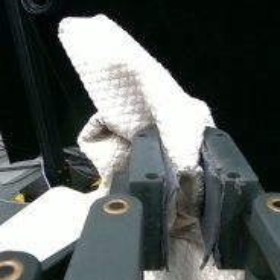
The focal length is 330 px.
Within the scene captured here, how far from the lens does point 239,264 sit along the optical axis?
3.25 inches

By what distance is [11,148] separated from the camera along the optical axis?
161.8 centimetres

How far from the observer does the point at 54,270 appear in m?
0.07

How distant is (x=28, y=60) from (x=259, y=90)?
0.94m

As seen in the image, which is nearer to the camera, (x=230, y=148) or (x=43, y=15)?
(x=230, y=148)

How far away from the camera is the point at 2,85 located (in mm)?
1463

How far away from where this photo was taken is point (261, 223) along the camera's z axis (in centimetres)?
6.6

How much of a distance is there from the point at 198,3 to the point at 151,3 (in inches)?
6.61

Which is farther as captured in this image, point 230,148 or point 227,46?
point 227,46

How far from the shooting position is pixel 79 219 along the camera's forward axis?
583 millimetres

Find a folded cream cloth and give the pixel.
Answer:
(134,92)

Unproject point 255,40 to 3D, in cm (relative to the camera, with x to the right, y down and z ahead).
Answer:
(34.2, -29.7, 96.1)

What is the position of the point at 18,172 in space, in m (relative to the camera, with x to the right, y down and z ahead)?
(-0.694, 0.187, 1.932)

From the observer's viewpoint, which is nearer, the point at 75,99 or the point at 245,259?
the point at 245,259

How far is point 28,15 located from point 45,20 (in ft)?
0.24

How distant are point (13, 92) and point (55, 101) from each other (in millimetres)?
189

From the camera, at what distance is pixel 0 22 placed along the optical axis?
1352 mm

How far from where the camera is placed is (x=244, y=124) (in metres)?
1.10
